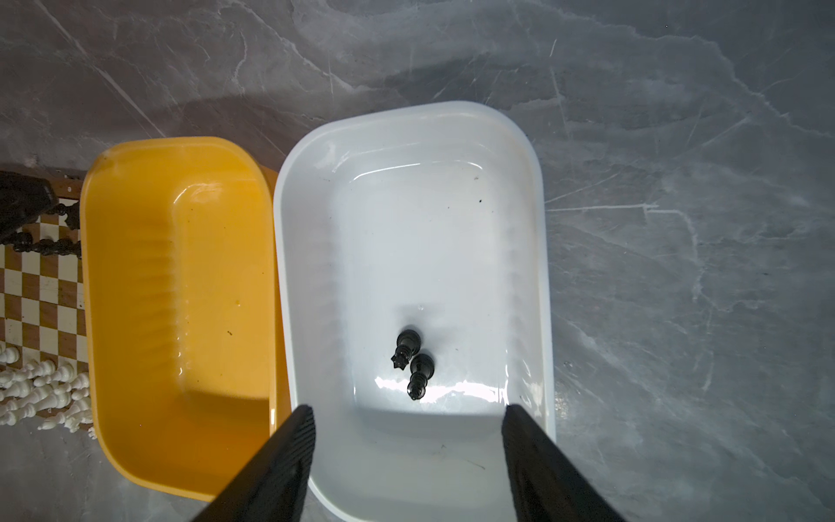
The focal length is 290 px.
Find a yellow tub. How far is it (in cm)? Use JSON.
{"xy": [178, 242], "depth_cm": 28.0}
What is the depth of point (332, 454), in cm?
21.7
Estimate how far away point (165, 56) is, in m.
0.277
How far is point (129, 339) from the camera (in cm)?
25.2
